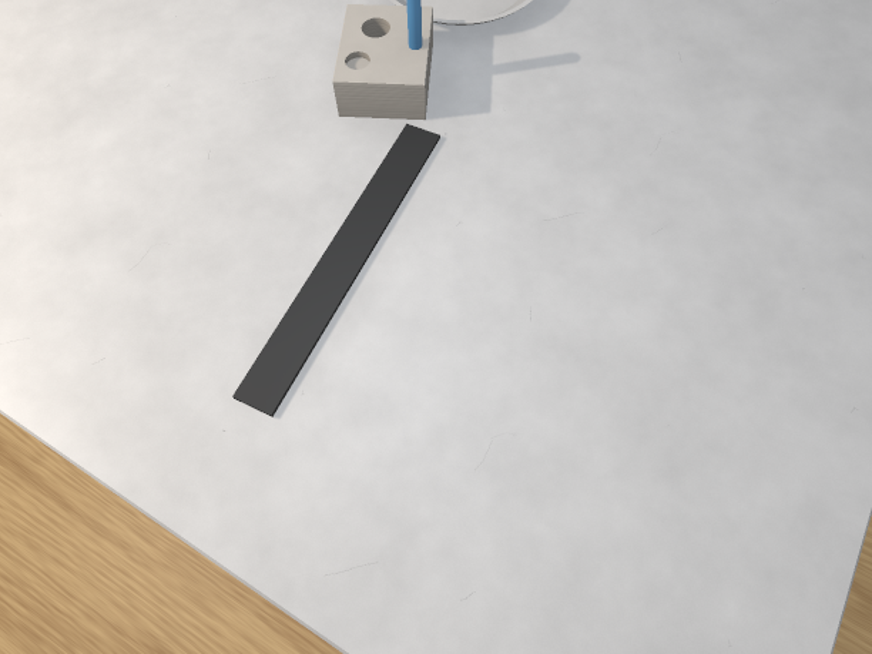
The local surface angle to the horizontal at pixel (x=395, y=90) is 88°.
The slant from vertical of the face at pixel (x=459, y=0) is 90°.
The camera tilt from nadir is 26°.
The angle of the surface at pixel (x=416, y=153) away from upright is 90°.
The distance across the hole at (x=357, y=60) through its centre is 2.2 centimetres.
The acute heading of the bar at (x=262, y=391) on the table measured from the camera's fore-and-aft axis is 25°.
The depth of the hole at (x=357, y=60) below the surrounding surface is 0.7 centimetres.
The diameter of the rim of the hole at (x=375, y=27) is 2.6 centimetres.
